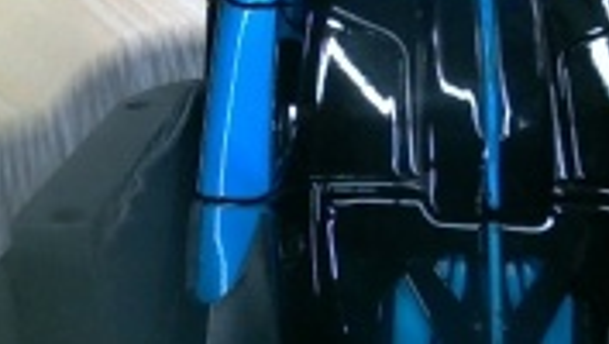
**Question:** How far apart, point to point, are the spot at pixel (449,5) and the spot at pixel (153,146) in inches?
**Answer:** 1.3

**Question:** Is the spot at pixel (249,225) more distant from the camera than 1 in? Answer yes or no.
**Answer:** yes

**Question:** Find the depth of the spot at pixel (153,146). Answer in inches.
**Answer:** 3.0

**Question:** Find the depth of the spot at pixel (541,228). Answer in inches.
**Answer:** 2.9

**Question:** The spot at pixel (156,273) — depth in inches?
**Answer:** 3.0

**Question:** How much distance separates the camera from the spot at pixel (517,211) in inches?
**Answer:** 2.9

**Question:** What is the depth value of the spot at pixel (449,5) in inches?
**Answer:** 2.9

**Question:** Report the depth value at the spot at pixel (352,314). Answer in inches.
**Answer:** 3.0

